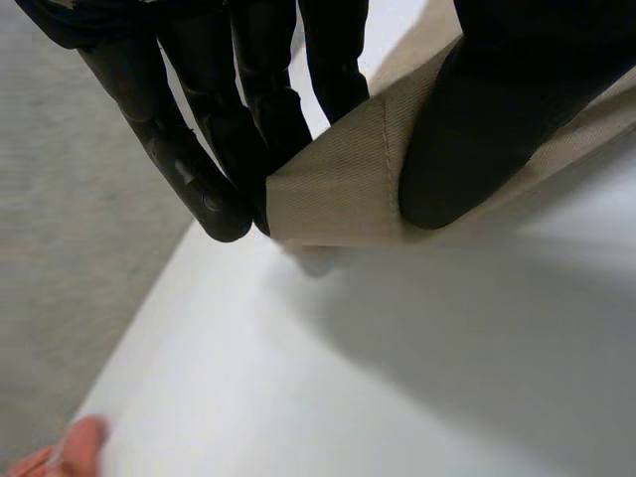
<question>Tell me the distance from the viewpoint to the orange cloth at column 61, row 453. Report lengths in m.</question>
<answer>Estimated at 0.326m.</answer>
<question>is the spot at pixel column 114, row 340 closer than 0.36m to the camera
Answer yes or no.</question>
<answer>no</answer>
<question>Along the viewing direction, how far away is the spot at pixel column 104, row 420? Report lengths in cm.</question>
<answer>The depth is 37.8cm.</answer>
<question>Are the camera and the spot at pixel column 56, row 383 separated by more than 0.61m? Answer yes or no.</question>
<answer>no</answer>
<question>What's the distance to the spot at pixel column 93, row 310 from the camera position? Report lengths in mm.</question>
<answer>Close to 477mm.</answer>
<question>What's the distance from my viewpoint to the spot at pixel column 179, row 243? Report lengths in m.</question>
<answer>Close to 0.513m.</answer>
